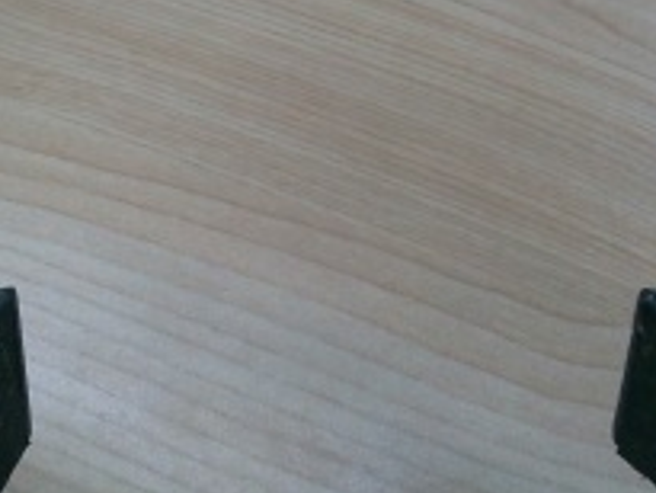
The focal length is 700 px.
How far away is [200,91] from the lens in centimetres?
18.3

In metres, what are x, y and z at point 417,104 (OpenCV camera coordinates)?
(0.023, -0.037, 0.186)

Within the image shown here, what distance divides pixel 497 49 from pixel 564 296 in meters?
0.07

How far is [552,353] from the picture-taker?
0.505 ft

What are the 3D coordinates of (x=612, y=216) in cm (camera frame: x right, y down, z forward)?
(6.7, -0.7, 17.3)

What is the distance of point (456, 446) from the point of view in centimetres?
14.2

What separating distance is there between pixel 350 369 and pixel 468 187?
56 mm

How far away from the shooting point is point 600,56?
0.20 metres

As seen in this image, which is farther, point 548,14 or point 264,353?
point 548,14

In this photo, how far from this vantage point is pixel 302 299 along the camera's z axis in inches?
6.12

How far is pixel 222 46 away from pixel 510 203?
87 millimetres

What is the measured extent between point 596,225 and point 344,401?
7.5cm

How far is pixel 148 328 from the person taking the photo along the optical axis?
0.489 feet

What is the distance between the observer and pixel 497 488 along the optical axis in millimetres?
138

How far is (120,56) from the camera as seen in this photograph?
18.8cm

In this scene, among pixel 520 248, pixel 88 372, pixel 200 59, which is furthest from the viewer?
pixel 200 59

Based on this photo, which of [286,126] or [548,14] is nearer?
[286,126]

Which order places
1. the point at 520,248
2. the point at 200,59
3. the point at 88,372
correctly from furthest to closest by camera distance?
the point at 200,59, the point at 520,248, the point at 88,372

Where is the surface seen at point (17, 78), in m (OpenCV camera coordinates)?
(-0.084, -0.045, 0.181)

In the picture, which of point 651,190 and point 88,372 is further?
point 651,190

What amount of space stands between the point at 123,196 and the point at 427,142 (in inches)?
3.03

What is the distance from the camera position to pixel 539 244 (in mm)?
167

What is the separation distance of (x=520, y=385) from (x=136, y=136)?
109 millimetres
